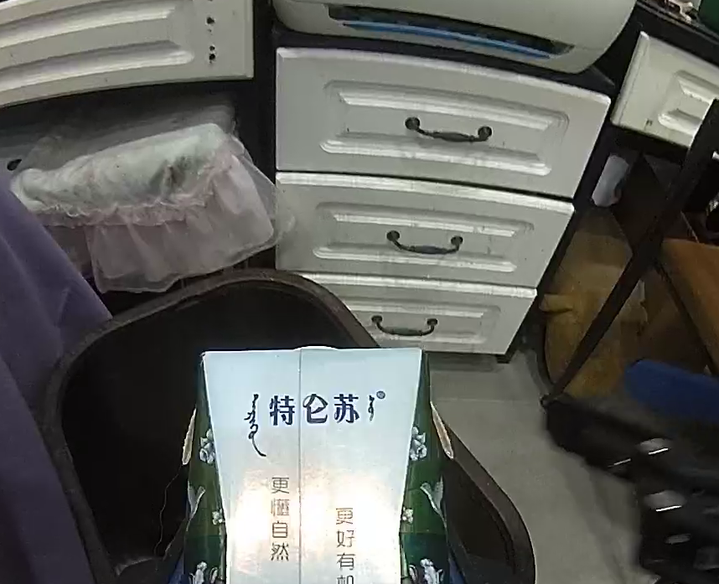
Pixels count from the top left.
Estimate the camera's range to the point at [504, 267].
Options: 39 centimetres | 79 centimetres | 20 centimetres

79 centimetres

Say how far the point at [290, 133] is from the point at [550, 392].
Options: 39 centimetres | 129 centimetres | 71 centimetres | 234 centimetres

71 centimetres

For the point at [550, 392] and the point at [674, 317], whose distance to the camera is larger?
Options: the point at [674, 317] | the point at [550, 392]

the point at [550, 392]

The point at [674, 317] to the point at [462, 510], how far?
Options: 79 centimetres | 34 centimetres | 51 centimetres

79 centimetres

